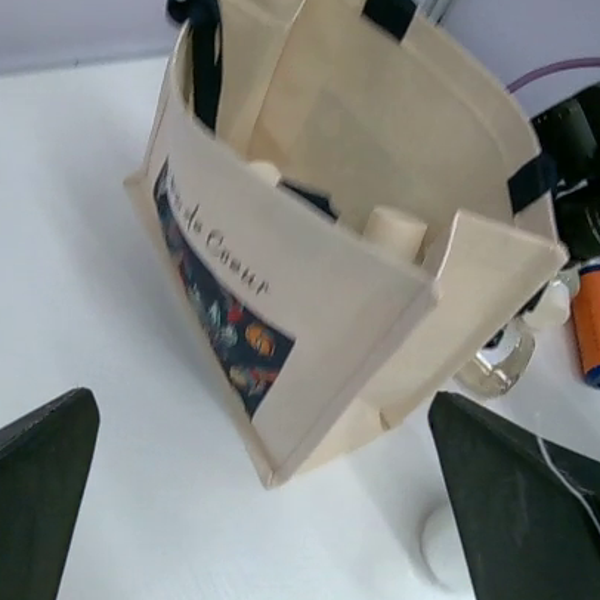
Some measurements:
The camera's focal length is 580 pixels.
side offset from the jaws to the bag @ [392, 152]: right by 9.6 centimetres
